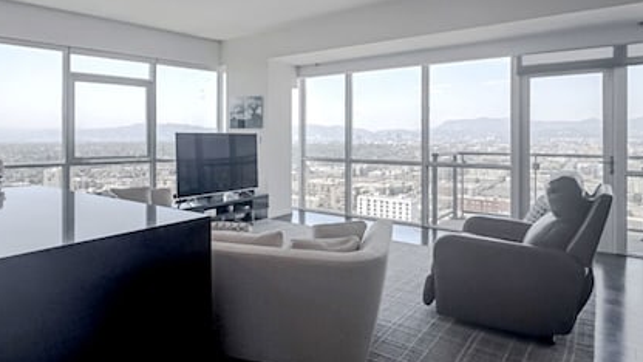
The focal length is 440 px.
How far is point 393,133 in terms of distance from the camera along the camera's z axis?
6.42 metres

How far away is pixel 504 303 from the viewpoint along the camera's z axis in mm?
3003

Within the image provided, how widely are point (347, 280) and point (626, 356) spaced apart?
182 centimetres

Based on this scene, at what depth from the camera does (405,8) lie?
16.4ft

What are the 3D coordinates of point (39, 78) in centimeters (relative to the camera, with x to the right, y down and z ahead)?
(-331, -120, 484)

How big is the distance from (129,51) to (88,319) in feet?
16.7

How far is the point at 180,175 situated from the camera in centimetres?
461

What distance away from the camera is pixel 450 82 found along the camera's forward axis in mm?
5885

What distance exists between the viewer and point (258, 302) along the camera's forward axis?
7.77ft

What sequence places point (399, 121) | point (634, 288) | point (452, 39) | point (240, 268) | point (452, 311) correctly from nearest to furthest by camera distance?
1. point (240, 268)
2. point (452, 311)
3. point (634, 288)
4. point (452, 39)
5. point (399, 121)

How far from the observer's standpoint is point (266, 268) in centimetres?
231

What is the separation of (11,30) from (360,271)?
4710 mm

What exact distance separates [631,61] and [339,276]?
4.37 m

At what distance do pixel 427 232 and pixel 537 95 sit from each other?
2.10 metres

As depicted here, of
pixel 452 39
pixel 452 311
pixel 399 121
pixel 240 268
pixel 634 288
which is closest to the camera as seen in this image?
pixel 240 268

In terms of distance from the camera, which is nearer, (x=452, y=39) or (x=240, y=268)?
(x=240, y=268)

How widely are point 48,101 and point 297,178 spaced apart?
12.6ft

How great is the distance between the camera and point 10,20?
4444mm

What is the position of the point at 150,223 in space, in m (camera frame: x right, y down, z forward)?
(-0.65, 0.16, 1.64)

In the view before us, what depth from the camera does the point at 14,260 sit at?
1.18 m

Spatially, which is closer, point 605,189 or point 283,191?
point 605,189

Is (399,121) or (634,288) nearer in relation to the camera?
(634,288)

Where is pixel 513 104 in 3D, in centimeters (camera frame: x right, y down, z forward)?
(225, -92, 547)
